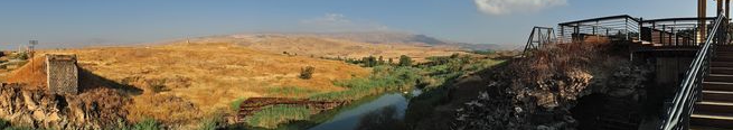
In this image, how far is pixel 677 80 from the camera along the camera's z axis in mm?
7763

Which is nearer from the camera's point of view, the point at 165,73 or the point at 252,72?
the point at 165,73

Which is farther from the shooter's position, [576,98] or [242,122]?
[242,122]

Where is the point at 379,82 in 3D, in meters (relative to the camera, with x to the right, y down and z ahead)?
(1.51, 1.49, 39.37)

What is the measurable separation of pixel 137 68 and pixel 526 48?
26.6 metres

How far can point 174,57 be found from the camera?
35393 millimetres

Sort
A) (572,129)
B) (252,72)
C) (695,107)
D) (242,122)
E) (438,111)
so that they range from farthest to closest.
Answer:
(252,72) → (242,122) → (438,111) → (572,129) → (695,107)

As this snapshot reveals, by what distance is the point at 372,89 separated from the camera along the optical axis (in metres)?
36.7

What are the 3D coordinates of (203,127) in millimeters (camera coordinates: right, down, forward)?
(-6645, 2615, 20277)

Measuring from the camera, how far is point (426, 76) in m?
44.1

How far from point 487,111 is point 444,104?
7679 mm

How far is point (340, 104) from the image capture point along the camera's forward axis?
101 feet

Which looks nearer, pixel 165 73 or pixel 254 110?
pixel 254 110

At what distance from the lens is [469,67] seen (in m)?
39.8

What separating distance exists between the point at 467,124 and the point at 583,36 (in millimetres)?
4918

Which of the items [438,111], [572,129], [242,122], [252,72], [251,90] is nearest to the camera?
[572,129]

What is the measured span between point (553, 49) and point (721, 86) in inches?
164

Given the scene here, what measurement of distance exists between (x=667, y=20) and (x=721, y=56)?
2.96 m

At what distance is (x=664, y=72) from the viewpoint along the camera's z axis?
25.9 feet

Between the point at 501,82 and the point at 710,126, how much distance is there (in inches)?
189

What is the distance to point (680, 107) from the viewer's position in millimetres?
4047

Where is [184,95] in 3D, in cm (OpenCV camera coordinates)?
(-958, 167, 2623)

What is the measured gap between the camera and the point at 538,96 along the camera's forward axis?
26.8ft
